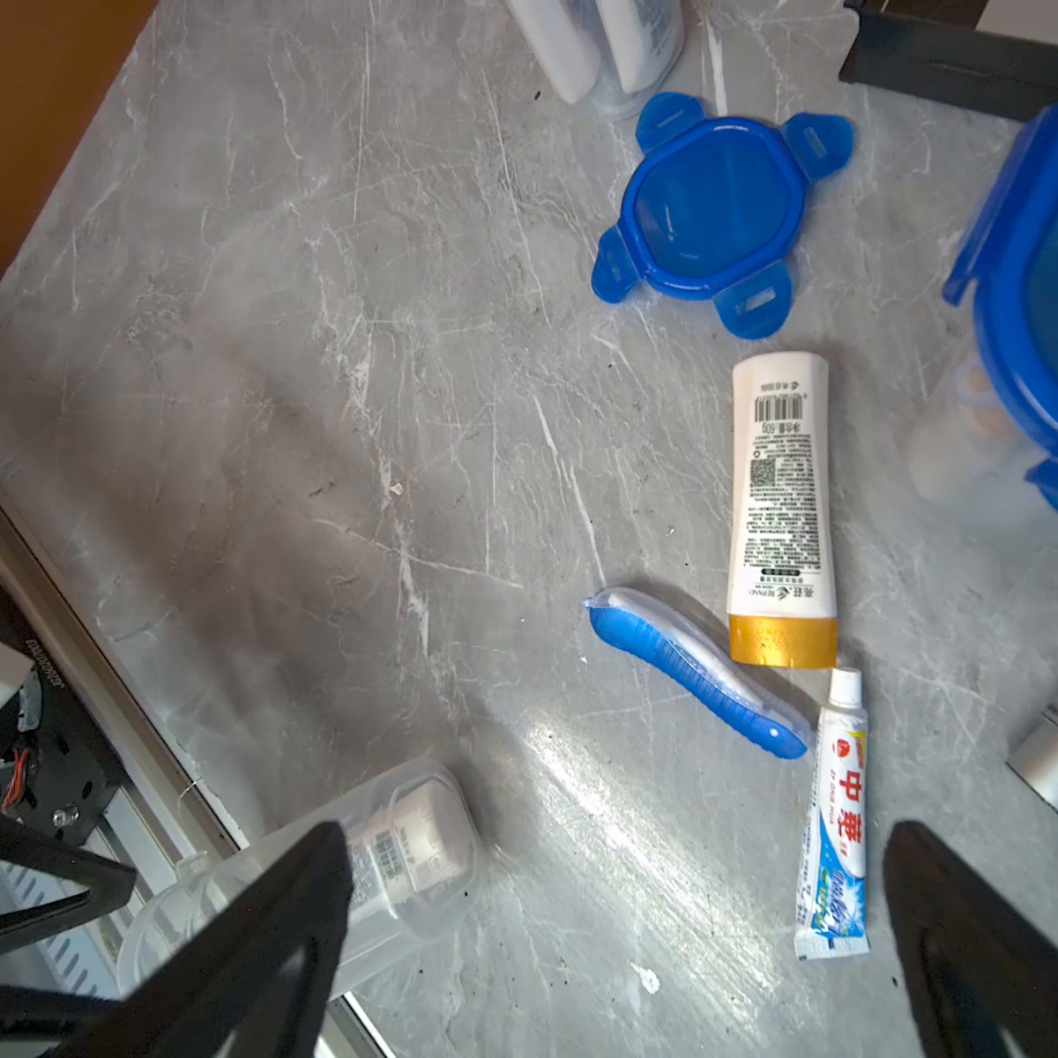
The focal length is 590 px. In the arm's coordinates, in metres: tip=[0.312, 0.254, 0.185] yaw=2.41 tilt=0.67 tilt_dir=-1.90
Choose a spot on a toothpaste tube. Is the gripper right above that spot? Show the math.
Toothpaste tube: pixel (831, 868)
Where the gripper would land: (733, 707)
Error right in the image ≈ 0.036 m
Error up in the image ≈ -0.055 m
Image right, in the arm's axes = (cos(yaw), sin(yaw)) = (cos(2.41), sin(2.41)) = (-0.744, 0.668)
Image up, in the arm's axes = (-sin(yaw), cos(yaw)) = (-0.668, -0.744)
Move = error right × image right + error up × image up = 0.036 × (-0.744, 0.668) + (-0.055) × (-0.668, -0.744) = (0.010, 0.065) m
Goal = tip + move = (0.312, 0.254) + (0.010, 0.065) = (0.322, 0.319) m
Distance to move = √(0.010² + 0.065²) = 0.066 m
Lined up (within 0.02 m)? 0.066 ≥ 0.02, so no
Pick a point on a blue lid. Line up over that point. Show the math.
Blue lid: pixel (702, 236)
Where the gripper would land: (733, 707)
Error right in the image ≈ -0.010 m
Error up in the image ≈ 0.197 m
Image right, in the arm's axes = (cos(yaw), sin(yaw)) = (cos(2.41), sin(2.41)) = (-0.744, 0.668)
Image up, in the arm's axes = (-sin(yaw), cos(yaw)) = (-0.668, -0.744)
Move = error right × image right + error up × image up = -0.010 × (-0.744, 0.668) + 0.197 × (-0.668, -0.744) = (-0.124, -0.153) m
Goal = tip + move = (0.312, 0.254) + (-0.124, -0.153) = (0.188, 0.101) m
Distance to move = √((-0.124)² + (-0.153)²) = 0.197 m
Lined up to begin with (within 0.02 m)? 0.197 ≥ 0.02, so no
